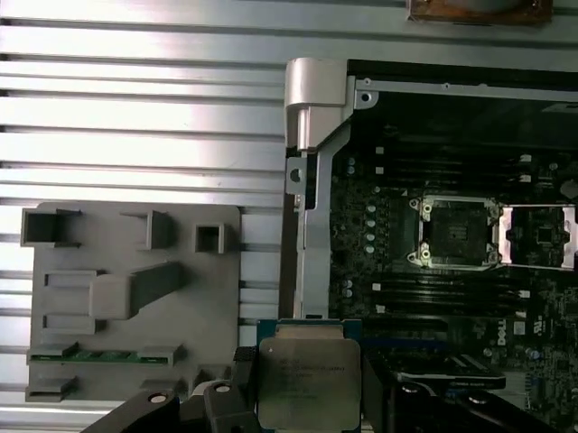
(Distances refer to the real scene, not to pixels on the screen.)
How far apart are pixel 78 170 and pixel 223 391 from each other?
367mm

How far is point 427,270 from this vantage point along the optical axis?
1.198 ft

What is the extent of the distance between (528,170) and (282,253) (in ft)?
0.858

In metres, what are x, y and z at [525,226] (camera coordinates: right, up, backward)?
(0.247, -0.007, -0.368)

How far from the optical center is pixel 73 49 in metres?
0.394

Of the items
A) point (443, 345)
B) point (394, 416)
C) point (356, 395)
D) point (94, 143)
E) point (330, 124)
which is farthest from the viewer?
point (94, 143)

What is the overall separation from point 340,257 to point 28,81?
15.42 inches

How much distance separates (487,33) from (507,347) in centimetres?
34.2

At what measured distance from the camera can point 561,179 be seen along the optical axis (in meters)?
0.369

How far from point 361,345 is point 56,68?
0.437 m

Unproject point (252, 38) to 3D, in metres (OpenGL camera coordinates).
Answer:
(-0.039, 0.203, -0.396)

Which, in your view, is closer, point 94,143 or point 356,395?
point 356,395

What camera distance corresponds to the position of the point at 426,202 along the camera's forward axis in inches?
14.40

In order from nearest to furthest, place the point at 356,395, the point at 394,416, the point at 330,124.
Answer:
the point at 394,416
the point at 356,395
the point at 330,124

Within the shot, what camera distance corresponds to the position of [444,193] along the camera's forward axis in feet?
1.205

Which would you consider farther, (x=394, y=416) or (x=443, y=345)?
(x=443, y=345)

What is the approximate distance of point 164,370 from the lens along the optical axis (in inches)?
14.67

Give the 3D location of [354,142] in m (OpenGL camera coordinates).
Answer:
(0.069, 0.080, -0.365)

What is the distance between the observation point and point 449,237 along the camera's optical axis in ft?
1.200

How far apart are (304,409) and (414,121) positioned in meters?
0.240

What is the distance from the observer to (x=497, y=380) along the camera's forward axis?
0.962 ft

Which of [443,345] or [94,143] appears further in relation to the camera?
[94,143]

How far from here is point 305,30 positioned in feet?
1.302
